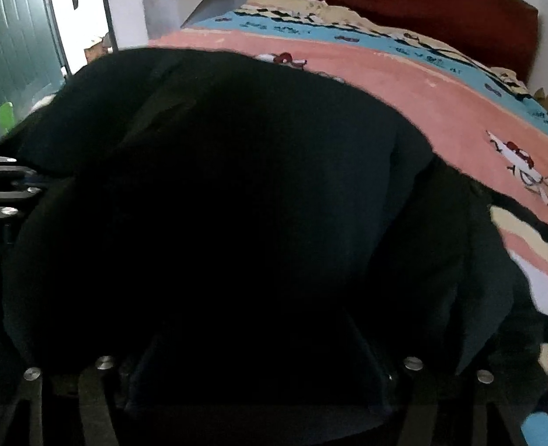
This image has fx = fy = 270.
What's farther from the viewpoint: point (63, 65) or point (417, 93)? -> I'd go with point (63, 65).
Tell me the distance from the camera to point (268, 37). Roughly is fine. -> Depth: 643 millimetres.
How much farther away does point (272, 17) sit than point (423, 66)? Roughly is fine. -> Estimated 251 millimetres.
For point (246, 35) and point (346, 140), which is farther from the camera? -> The more distant is point (246, 35).
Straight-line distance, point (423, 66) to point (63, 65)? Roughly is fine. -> Just about 2164 millimetres.
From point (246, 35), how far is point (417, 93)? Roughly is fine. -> About 506 millimetres, straight-line.
